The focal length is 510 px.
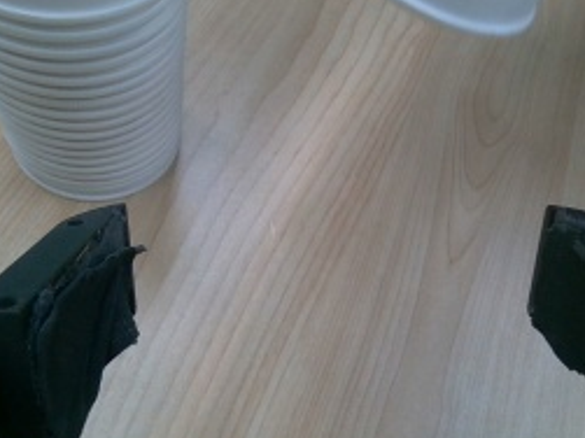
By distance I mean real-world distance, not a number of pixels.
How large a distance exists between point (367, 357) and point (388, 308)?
24mm

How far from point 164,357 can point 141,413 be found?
2.1 cm

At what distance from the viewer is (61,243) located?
79 millimetres

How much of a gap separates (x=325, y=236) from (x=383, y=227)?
0.029 meters

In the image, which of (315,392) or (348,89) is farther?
(348,89)

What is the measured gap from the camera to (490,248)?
9.44 inches

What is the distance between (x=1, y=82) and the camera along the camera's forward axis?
15.4cm

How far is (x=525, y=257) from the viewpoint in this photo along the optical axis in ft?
0.794

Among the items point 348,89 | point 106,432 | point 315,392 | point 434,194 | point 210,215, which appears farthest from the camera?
point 348,89

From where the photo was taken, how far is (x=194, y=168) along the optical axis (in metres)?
0.226

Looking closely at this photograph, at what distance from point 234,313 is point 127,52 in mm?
103

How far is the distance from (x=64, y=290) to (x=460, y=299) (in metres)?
0.188

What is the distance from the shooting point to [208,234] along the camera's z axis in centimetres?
21.2

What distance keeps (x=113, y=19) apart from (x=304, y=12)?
0.574ft

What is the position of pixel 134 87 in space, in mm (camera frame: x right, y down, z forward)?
(-51, -42, 163)

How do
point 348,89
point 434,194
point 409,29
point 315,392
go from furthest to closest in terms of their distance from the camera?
1. point 409,29
2. point 348,89
3. point 434,194
4. point 315,392

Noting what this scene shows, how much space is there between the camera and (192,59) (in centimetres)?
25.6

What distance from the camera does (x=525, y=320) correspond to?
8.88 inches

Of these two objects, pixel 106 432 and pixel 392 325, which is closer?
pixel 106 432

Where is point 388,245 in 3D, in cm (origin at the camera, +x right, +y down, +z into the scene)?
(4.3, 1.2, 22.9)

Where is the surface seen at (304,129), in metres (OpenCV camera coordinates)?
(0.006, -0.044, 0.249)

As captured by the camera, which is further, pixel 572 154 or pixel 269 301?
pixel 572 154

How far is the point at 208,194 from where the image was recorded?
0.727ft
